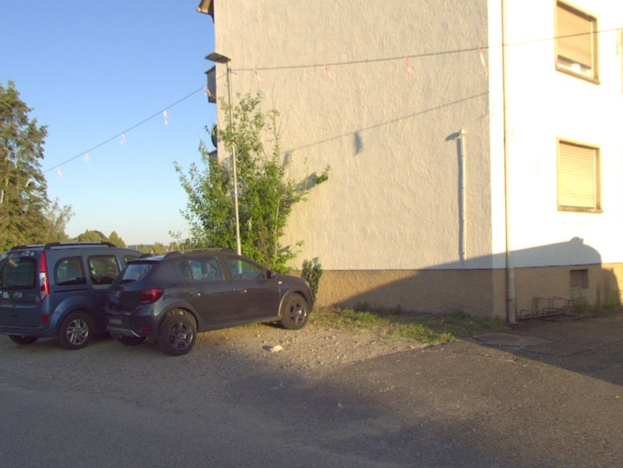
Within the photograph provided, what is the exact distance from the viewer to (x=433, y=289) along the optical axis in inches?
423

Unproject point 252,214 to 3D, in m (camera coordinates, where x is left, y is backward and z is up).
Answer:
(1.42, -12.74, 0.45)

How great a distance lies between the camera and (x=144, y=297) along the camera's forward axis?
802 centimetres

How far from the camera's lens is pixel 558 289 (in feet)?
36.3

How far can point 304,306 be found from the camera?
32.7ft

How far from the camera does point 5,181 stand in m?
51.3

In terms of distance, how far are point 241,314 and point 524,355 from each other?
439 centimetres

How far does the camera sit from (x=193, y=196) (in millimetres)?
13429

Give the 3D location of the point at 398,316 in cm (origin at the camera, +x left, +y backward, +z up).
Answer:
(-171, -1069, -160)

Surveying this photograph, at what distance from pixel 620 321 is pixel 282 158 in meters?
8.52

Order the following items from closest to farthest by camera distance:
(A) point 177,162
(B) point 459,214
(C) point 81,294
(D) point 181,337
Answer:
1. (D) point 181,337
2. (C) point 81,294
3. (B) point 459,214
4. (A) point 177,162

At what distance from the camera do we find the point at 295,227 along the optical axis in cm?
1416

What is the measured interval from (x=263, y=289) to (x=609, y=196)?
8.35 m

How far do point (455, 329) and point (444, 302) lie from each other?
1791mm

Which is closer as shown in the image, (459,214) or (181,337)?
(181,337)

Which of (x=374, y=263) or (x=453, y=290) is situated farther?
(x=374, y=263)

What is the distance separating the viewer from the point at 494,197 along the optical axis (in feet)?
32.2

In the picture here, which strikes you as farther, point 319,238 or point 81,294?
point 319,238

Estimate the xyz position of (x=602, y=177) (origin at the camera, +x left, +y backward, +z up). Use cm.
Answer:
(-636, -1238, 119)

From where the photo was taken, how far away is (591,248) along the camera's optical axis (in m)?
12.0

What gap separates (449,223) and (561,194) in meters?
2.60

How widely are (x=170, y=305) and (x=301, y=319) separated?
2.85 meters

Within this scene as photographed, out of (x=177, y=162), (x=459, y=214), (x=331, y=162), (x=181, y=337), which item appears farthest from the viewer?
(x=177, y=162)
